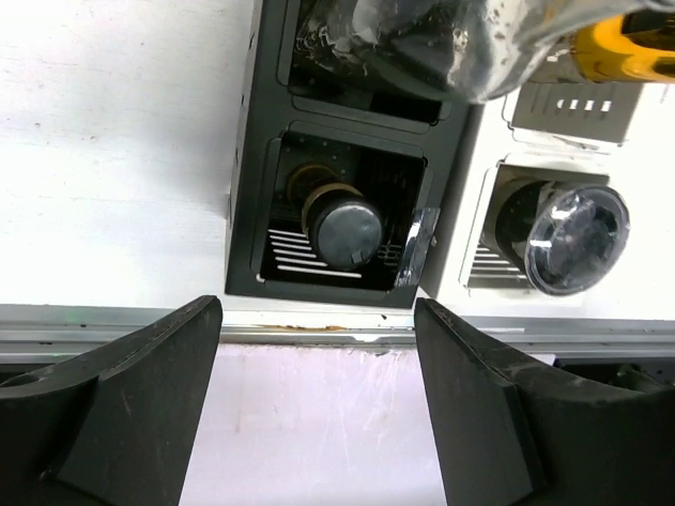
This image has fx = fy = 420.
The camera sees the point at (x=504, y=292) at a depth of ten inches.
distance from the point at (x=504, y=292) to the point at (x=603, y=182) is roughly three inches
The depth of the point at (x=326, y=468) is eighteen inches.
Measured from the camera, the point at (x=68, y=158) is eleven inches away.
Of the pair the point at (x=603, y=182) and the point at (x=168, y=279), the one farther out is the point at (x=168, y=279).
The nearer to the camera, of the point at (x=147, y=148) and the point at (x=117, y=471), is the point at (x=117, y=471).
A string stretched from the point at (x=117, y=471) to the point at (x=147, y=148) would measure eleven inches.
